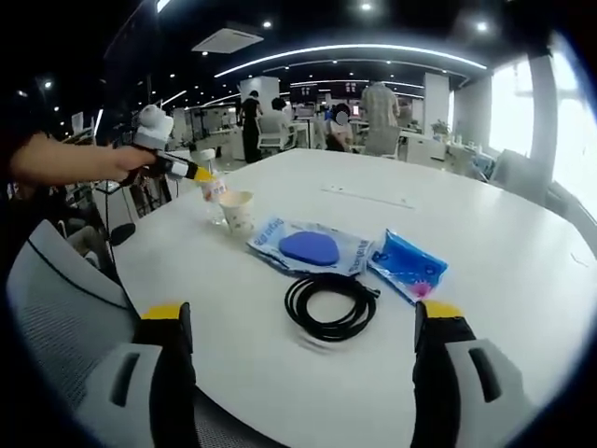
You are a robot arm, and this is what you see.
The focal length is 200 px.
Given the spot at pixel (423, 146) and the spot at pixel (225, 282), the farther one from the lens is the spot at pixel (423, 146).
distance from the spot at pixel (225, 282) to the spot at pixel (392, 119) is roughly 2.73m
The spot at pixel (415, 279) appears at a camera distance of 0.26m.
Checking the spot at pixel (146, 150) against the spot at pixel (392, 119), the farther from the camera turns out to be the spot at pixel (392, 119).
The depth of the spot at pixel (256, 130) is 3.32m.
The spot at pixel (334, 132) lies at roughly 2.38m from the camera.
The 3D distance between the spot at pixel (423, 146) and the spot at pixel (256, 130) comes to 2.92m.
